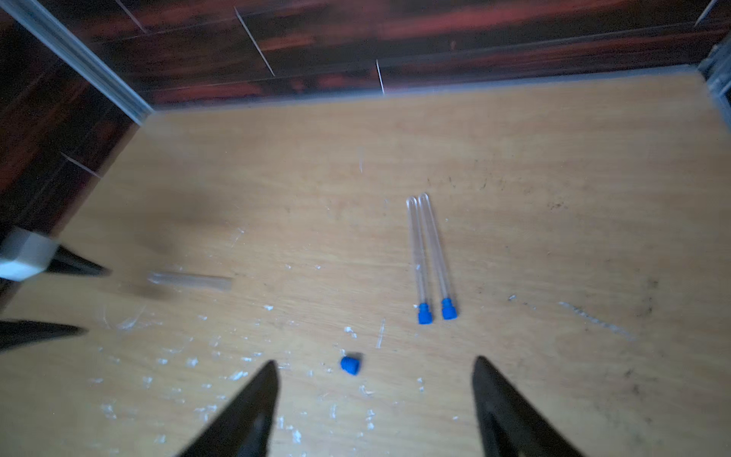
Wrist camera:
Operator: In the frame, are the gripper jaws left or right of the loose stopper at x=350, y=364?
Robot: right
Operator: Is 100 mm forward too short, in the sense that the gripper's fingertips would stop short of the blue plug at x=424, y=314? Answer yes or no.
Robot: yes
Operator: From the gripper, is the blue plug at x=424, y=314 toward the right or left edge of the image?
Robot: right
